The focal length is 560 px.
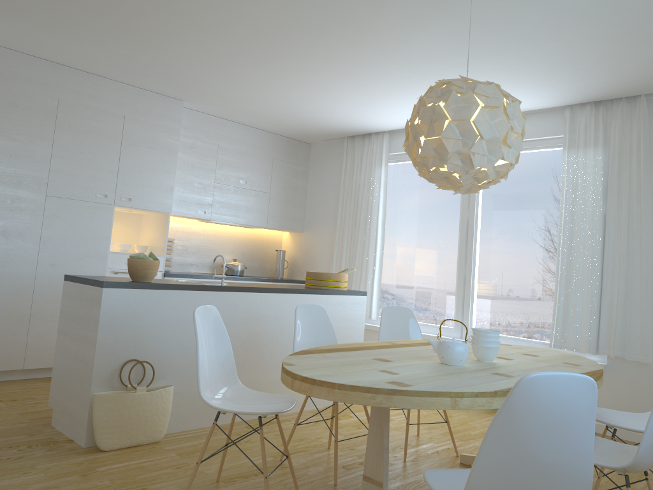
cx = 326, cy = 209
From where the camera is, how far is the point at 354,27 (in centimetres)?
368

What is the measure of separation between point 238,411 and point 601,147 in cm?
373

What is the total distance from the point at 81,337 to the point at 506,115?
2769 millimetres

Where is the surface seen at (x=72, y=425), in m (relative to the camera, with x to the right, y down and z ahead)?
(-1.52, 1.29, 3.37)

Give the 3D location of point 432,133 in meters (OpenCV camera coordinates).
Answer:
(0.53, -0.38, 2.82)

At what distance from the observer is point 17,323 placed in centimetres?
464

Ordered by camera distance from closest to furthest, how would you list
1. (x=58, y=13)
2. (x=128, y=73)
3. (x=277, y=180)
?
1. (x=58, y=13)
2. (x=128, y=73)
3. (x=277, y=180)

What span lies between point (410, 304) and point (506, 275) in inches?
44.8

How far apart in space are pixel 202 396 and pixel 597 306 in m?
3.37

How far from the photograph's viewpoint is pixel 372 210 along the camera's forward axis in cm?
632

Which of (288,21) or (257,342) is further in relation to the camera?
(257,342)

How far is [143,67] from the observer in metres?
4.82

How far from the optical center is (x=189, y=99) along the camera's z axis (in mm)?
5708

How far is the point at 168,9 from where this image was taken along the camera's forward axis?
3.64 metres

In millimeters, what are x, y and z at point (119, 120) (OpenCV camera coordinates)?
(-1937, -828, 5284)

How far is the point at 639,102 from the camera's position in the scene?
14.9 feet

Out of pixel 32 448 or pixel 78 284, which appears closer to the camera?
pixel 32 448

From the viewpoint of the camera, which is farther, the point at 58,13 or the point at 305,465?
the point at 58,13

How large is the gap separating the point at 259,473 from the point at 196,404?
2.88 ft

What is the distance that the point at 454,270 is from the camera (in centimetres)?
570

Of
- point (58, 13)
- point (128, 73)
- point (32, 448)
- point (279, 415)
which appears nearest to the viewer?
point (32, 448)

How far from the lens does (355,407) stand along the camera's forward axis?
15.4 ft

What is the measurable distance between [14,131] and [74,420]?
253 cm
